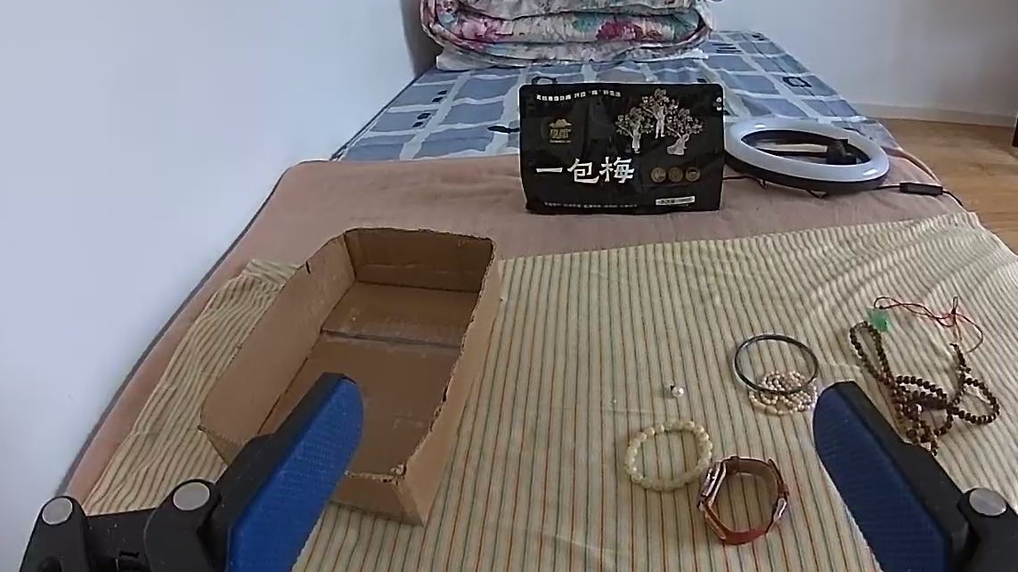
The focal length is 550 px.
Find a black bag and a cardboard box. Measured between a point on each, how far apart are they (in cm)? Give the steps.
Black bag: at (620, 146), depth ≈ 63.0 cm
Cardboard box: at (365, 355), depth ≈ 44.0 cm
Difference across the image ≈ 30.8 cm
Depth difference = 63.0 - 44.0 = 19.0 cm
Straight-line distance = √(difference across the image² + depth difference²) = √(30.8² + 19.0²) = 36.2 cm
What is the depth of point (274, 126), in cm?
73.1
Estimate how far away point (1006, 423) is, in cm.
32.7
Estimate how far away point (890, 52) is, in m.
1.751
